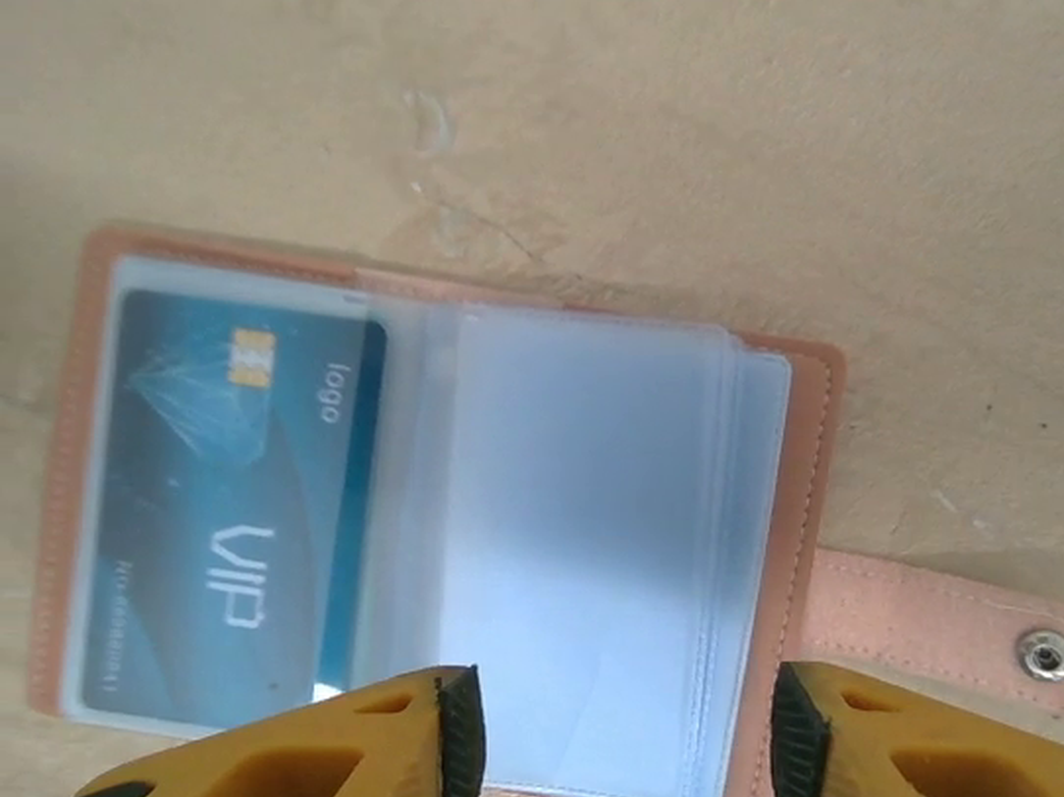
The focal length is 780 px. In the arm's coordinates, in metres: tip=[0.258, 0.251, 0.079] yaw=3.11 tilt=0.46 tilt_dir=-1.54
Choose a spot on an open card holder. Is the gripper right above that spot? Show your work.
Open card holder: pixel (591, 546)
Where the gripper would land: (639, 588)
Gap right in the picture ~ -0.009 m
Gap up in the picture ~ 0.008 m
Picture right, in the arm's axes = (cos(yaw), sin(yaw)) = (cos(3.11), sin(3.11)) = (-1.000, 0.032)
Picture up, in the arm's axes = (-sin(yaw), cos(yaw)) = (-0.032, -1.000)
Move = gap right * picture right + gap up * picture up = -0.009 * (-1.000, 0.032) + 0.008 * (-0.032, -1.000) = (0.009, -0.008) m
Goal = tip + move = (0.258, 0.251) + (0.009, -0.008) = (0.267, 0.243) m
Distance to move = sqrt(0.009**2 + (-0.008)**2) = 0.012 m
Lined up (within 0.02 m)? 0.012 < 0.02, so yes
